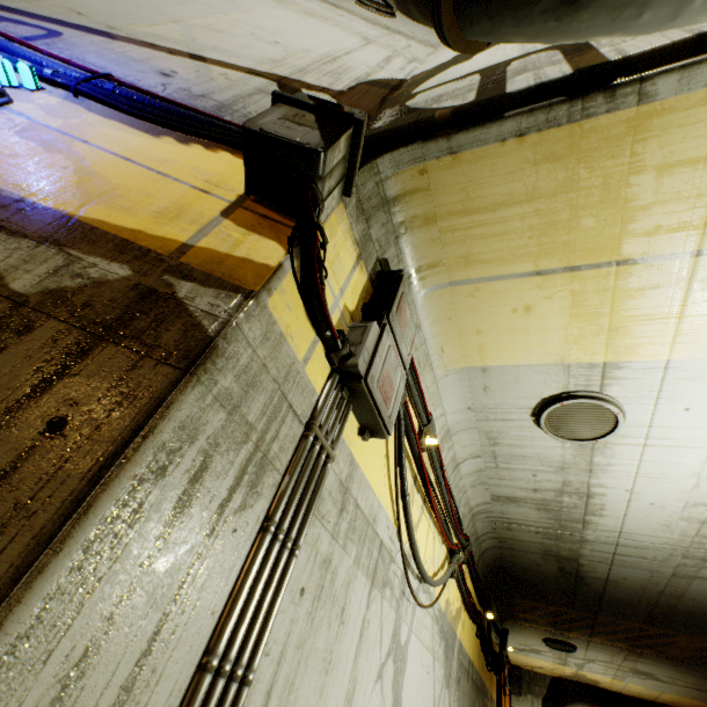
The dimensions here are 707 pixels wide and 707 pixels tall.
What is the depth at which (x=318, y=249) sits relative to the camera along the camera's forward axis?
192 centimetres

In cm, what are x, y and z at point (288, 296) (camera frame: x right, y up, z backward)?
(-31, 27, -177)

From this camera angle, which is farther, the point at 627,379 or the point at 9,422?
the point at 627,379

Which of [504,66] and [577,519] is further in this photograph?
[577,519]

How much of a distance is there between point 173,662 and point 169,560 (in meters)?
0.31

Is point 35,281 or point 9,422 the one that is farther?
point 35,281

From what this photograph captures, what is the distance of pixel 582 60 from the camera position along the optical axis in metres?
2.36

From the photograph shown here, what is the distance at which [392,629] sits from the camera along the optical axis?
2.78m

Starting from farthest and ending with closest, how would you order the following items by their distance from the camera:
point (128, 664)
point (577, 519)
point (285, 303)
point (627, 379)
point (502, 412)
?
point (577, 519)
point (502, 412)
point (627, 379)
point (285, 303)
point (128, 664)

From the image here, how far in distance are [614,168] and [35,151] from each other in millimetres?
3273

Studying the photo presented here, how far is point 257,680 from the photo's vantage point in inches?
57.1

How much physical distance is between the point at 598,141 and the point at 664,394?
2.52 metres

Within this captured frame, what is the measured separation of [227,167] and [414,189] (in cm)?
137

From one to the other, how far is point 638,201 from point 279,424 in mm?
2744

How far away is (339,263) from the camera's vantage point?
2.27 metres

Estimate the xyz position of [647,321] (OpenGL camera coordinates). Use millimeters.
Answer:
(2437, 263, -3034)

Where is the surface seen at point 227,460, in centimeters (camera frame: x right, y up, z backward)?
(-46, -40, -137)

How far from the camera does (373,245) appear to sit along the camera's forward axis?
2.82 meters

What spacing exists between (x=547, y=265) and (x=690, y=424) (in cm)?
239

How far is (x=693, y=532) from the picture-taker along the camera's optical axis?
4.84 m

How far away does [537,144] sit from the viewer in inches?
95.6

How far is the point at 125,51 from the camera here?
9.30 ft

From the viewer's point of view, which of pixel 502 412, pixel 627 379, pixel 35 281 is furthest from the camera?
pixel 502 412
